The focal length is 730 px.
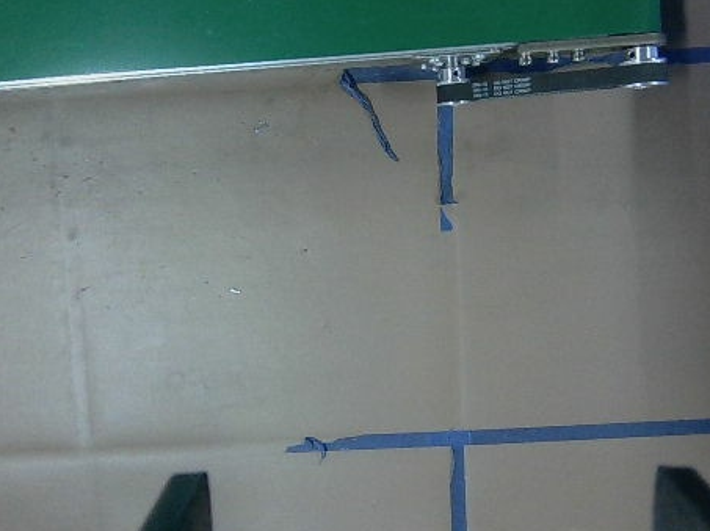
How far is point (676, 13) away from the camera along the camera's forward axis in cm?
44.2

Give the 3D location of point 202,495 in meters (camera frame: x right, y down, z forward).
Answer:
(-0.029, 0.045, 0.145)

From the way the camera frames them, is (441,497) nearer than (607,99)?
No

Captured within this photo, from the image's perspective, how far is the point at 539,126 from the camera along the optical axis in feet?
1.495

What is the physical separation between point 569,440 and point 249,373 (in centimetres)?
21.6

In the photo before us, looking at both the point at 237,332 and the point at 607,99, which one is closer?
the point at 607,99

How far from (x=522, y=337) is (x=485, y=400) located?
0.048 m

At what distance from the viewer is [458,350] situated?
479 millimetres

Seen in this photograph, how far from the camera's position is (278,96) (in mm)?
461

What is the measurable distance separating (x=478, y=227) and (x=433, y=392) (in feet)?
0.369

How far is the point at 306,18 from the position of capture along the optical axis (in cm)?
38.5

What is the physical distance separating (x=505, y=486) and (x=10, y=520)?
33.5 cm

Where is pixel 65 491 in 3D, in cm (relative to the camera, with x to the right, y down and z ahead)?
(-19.5, 15.2, 50.5)

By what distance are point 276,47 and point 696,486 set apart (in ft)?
1.037

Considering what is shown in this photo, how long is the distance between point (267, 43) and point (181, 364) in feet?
0.726

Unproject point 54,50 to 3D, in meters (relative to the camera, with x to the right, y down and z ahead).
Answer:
(-0.163, -0.117, 0.394)

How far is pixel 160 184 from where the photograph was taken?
1.550 ft

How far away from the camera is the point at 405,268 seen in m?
0.473

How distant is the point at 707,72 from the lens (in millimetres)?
446

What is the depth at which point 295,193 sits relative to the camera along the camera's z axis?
46.9 centimetres
